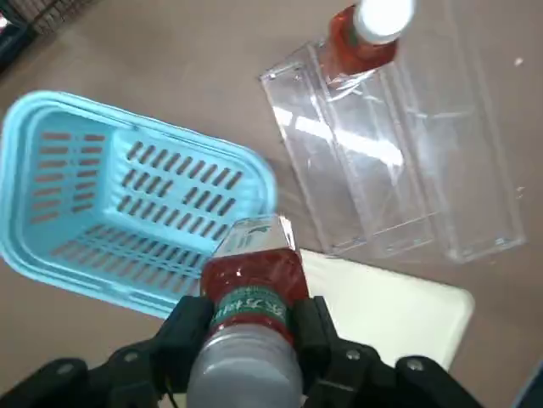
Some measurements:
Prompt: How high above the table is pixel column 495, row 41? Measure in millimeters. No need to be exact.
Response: Approximately 0 mm

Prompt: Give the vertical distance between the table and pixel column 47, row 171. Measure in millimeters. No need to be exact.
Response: Approximately 129 mm

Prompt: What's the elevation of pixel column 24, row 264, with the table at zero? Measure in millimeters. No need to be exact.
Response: Approximately 178 mm

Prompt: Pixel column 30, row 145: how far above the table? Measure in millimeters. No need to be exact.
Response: Approximately 163 mm

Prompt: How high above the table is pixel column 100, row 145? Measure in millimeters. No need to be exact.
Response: Approximately 31 mm

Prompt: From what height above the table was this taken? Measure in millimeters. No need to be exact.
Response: Approximately 549 mm

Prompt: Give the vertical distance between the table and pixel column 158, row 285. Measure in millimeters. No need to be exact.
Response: Approximately 142 mm

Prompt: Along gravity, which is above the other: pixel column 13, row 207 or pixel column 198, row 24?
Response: Pixel column 13, row 207

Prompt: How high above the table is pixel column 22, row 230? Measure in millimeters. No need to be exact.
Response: Approximately 159 mm

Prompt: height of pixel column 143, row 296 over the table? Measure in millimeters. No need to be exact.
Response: Approximately 168 mm

